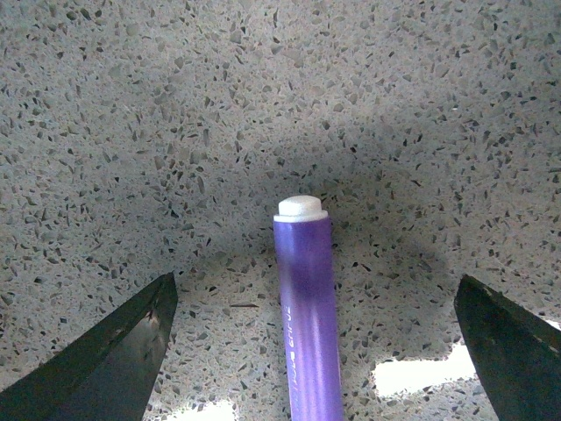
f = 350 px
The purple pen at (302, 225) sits 0.021m from the gripper's fingertips.
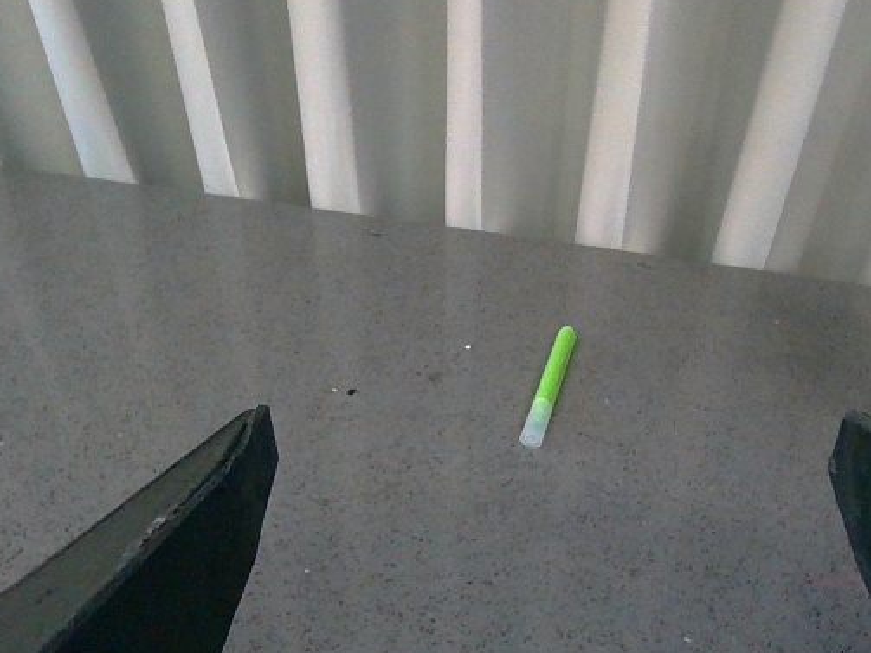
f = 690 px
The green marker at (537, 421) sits 0.394m from the gripper's fingertips.
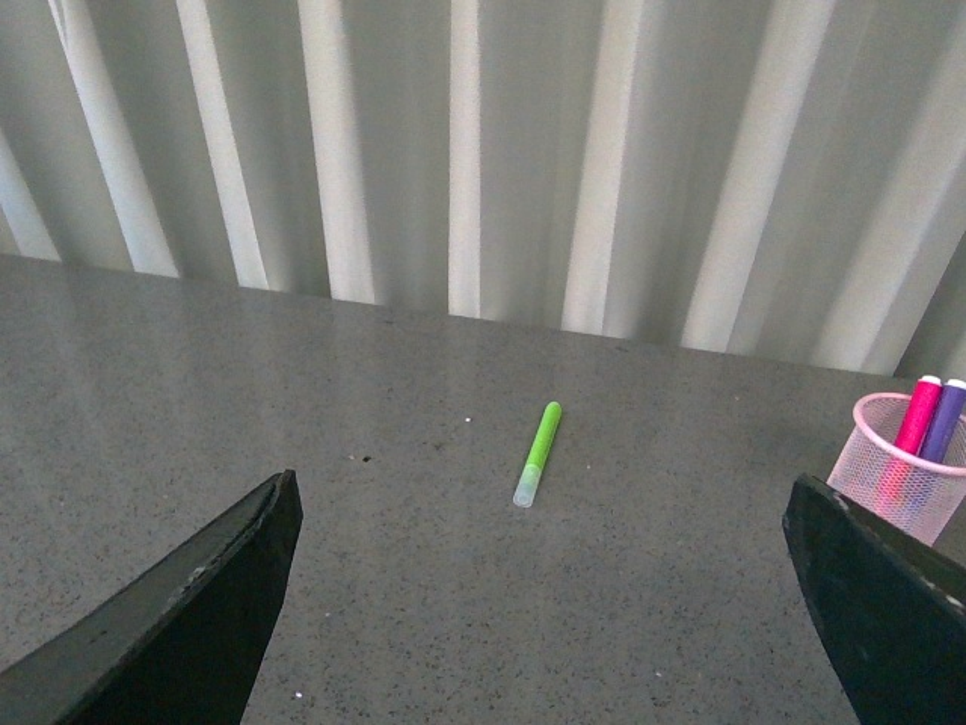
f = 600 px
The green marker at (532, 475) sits 0.403m from the gripper's fingertips.
